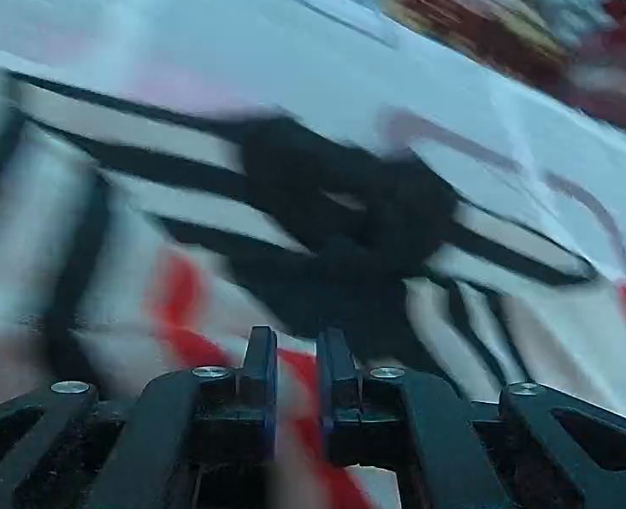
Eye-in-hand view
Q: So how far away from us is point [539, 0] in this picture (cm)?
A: 163.9
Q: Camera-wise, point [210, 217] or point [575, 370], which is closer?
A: point [210, 217]
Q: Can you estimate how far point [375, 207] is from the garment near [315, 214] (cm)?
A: 4.0
